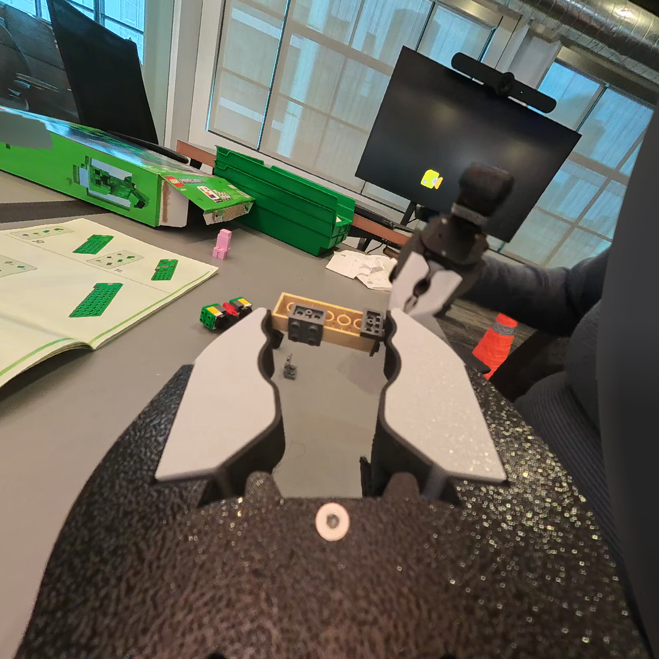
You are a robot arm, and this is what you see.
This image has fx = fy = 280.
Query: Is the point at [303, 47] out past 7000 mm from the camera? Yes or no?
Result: No.
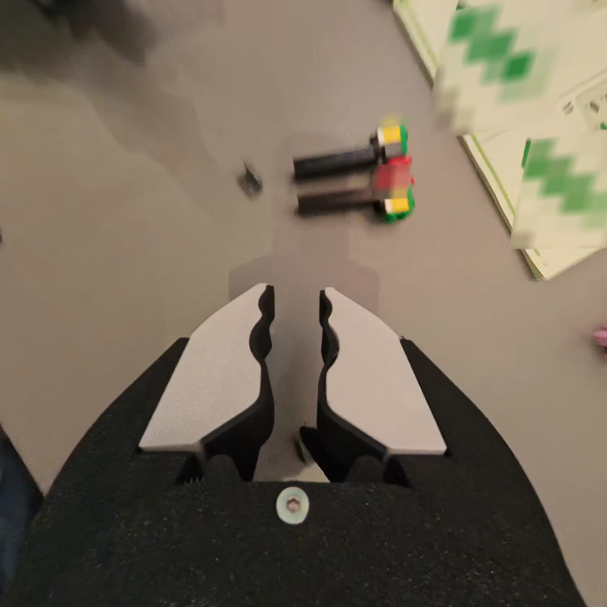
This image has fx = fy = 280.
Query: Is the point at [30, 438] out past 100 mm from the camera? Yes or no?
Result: Yes.
